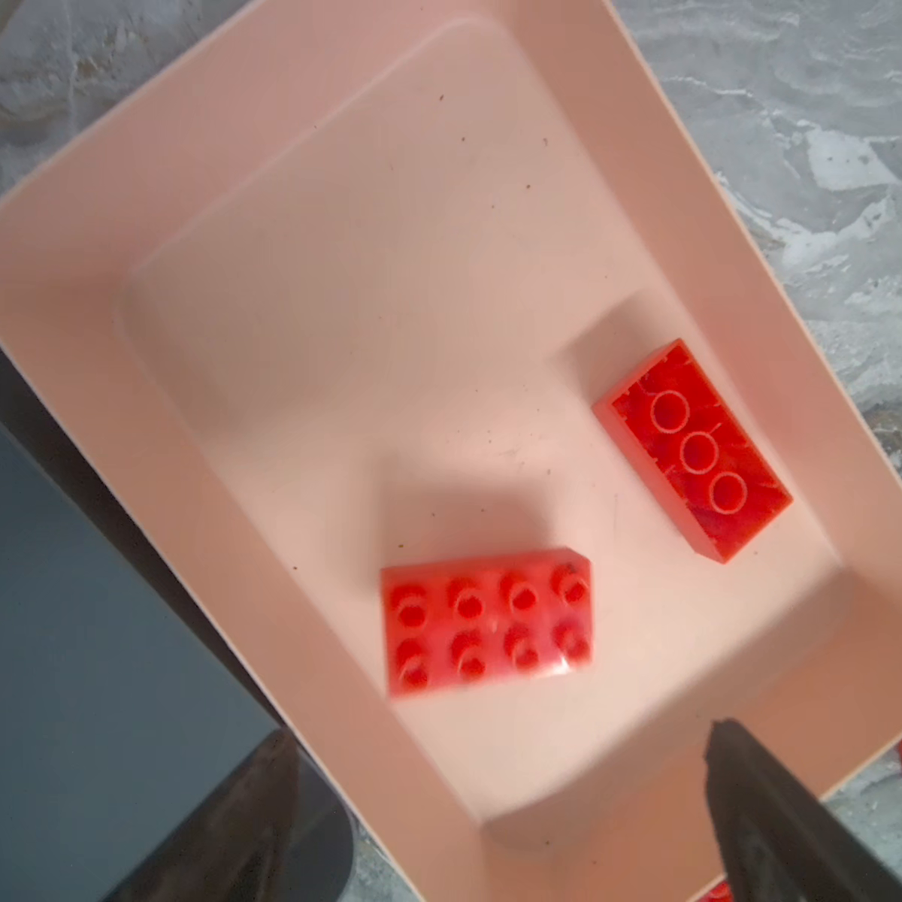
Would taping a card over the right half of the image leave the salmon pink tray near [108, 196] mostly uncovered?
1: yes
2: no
1
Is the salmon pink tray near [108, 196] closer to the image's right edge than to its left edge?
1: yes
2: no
2
